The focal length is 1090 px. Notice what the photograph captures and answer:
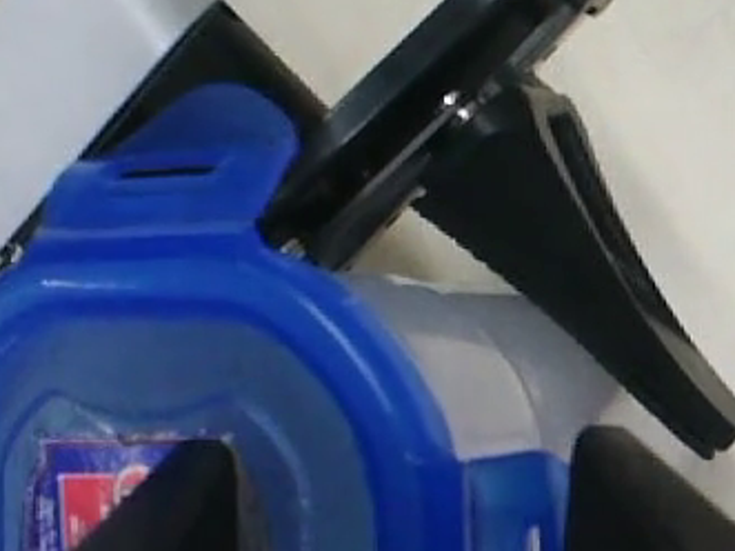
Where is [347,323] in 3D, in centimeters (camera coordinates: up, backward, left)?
(-0.5, -11.2, 0.2)

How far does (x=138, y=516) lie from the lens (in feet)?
0.314

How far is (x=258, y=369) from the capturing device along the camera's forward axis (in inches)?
4.54

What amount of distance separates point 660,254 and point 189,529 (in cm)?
20.5

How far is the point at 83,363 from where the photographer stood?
4.79 inches

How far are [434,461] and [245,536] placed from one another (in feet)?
0.072

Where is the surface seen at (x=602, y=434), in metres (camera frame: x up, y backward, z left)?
(-0.017, -0.117, -0.025)

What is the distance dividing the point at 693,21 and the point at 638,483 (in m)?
0.207

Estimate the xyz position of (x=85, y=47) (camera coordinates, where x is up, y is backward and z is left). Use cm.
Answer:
(2.9, -13.9, 3.6)

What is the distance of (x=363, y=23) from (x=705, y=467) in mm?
149

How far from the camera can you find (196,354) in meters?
0.118

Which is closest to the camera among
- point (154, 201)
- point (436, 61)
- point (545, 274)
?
point (154, 201)

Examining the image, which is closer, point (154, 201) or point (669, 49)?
point (154, 201)

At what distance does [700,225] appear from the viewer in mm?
275

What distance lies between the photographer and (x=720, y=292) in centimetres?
27.2

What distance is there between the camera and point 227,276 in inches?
4.61

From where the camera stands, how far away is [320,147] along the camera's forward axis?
0.151 metres

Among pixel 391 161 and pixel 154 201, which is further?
pixel 391 161

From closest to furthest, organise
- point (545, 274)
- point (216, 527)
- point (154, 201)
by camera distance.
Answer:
point (216, 527) → point (154, 201) → point (545, 274)

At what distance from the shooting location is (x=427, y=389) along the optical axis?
0.372 feet

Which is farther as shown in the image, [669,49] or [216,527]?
[669,49]

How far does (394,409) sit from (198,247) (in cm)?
2.9
